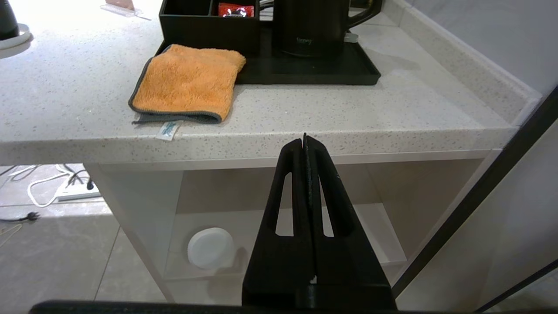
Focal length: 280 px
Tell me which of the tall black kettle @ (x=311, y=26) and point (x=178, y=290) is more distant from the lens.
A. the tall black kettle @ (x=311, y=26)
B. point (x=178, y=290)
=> B. point (x=178, y=290)
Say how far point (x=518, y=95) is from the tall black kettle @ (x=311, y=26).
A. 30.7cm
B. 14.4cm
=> A. 30.7cm
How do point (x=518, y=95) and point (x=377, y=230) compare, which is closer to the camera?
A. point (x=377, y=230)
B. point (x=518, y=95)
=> B. point (x=518, y=95)
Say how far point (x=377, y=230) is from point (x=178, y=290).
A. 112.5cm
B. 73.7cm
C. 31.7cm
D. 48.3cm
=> D. 48.3cm
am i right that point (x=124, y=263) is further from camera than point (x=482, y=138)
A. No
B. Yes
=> B. Yes
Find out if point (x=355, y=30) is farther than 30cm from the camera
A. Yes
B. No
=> A. Yes
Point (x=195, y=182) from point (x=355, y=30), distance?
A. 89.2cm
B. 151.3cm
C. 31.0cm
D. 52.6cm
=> D. 52.6cm
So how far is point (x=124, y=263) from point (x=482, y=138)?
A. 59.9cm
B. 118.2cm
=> B. 118.2cm
